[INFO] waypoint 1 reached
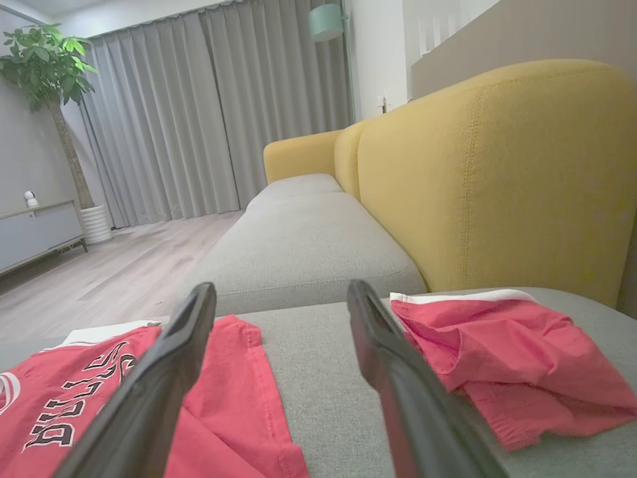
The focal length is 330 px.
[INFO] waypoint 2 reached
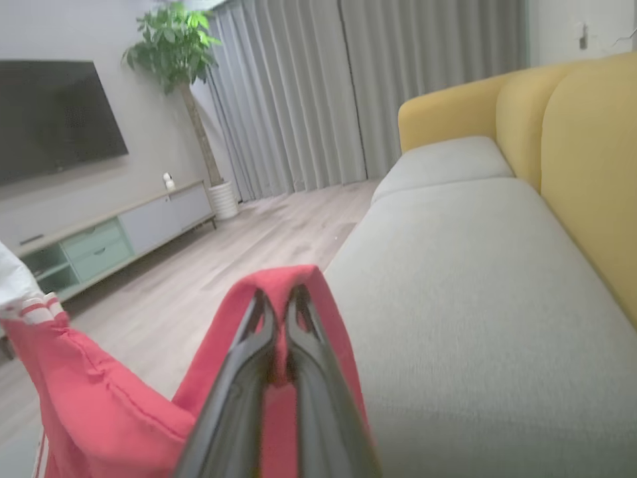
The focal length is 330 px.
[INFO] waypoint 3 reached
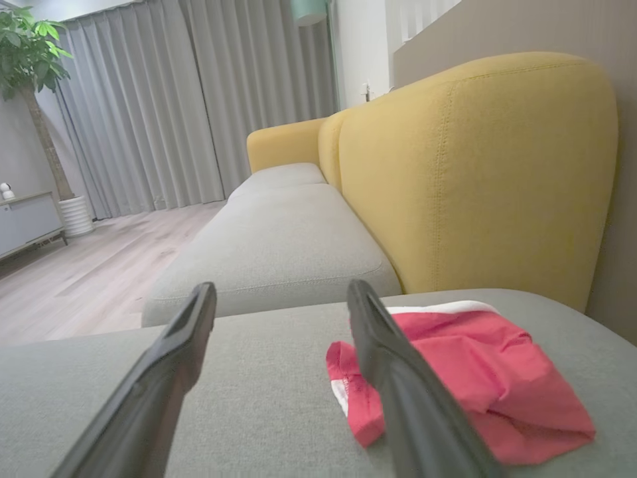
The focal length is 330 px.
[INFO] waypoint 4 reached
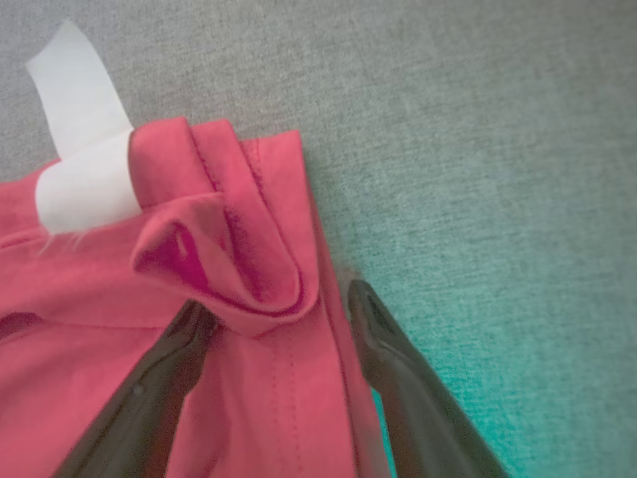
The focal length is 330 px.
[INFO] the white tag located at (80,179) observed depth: 0.3 feet
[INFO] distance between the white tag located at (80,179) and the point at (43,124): 0.2 feet
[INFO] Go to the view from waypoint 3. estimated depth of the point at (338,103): 12.0 feet
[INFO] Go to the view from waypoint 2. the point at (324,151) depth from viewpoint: 12.2 feet
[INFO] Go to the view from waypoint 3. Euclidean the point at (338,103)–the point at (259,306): 11.2 feet
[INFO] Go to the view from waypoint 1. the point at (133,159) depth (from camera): 12.1 feet
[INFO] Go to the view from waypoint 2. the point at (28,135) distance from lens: 6.2 feet
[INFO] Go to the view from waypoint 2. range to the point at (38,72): 6.5 feet
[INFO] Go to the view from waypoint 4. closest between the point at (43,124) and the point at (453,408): the point at (453,408)
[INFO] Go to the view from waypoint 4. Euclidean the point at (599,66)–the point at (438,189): 0.2 feet
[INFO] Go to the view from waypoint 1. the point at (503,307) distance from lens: 1.1 feet
